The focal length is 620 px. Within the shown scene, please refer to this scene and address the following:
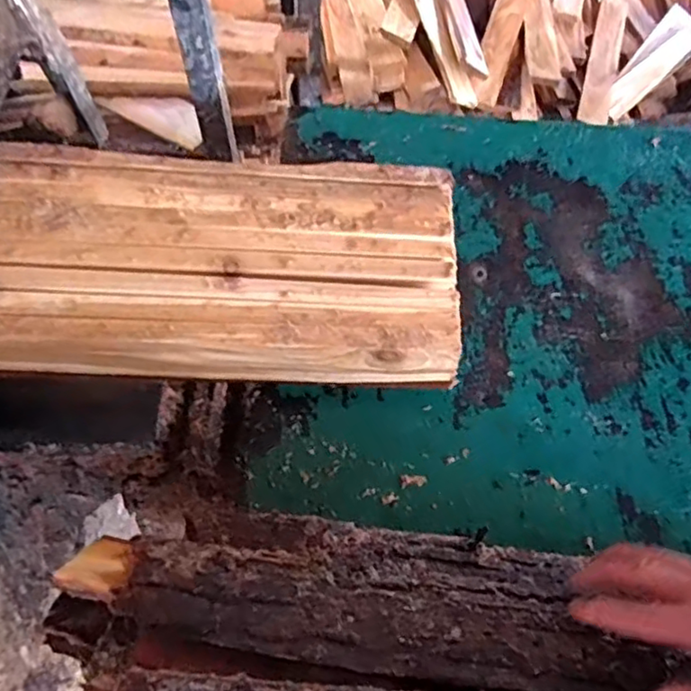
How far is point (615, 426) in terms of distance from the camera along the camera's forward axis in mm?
553

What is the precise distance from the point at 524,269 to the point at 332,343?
0.266 m

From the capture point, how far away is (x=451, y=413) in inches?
22.05

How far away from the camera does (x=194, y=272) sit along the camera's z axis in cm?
51.5

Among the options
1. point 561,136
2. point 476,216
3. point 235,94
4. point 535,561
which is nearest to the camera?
point 535,561

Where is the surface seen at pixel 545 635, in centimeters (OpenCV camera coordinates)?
(13.0, 18.9, 38.4)

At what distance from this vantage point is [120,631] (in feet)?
1.345

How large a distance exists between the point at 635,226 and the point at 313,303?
40.4 centimetres

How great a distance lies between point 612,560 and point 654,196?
0.472 meters

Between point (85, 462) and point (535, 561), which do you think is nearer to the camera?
point (535, 561)

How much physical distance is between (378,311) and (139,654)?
29.1cm

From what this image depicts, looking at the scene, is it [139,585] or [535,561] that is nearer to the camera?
[139,585]

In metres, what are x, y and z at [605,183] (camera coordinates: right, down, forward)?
(0.301, -0.187, 0.710)

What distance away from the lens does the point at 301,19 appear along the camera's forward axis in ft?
4.082

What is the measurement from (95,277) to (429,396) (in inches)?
11.65

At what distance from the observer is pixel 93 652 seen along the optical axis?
0.411 meters

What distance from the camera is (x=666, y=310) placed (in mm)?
623

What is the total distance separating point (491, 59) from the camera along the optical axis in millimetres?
1425

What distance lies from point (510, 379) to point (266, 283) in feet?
0.799

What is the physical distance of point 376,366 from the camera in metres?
0.510

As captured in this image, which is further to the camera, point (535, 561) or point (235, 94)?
point (235, 94)

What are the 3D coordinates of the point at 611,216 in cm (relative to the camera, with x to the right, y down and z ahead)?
(29.8, -14.4, 68.3)

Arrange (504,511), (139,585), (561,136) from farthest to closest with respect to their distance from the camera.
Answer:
(561,136) → (504,511) → (139,585)
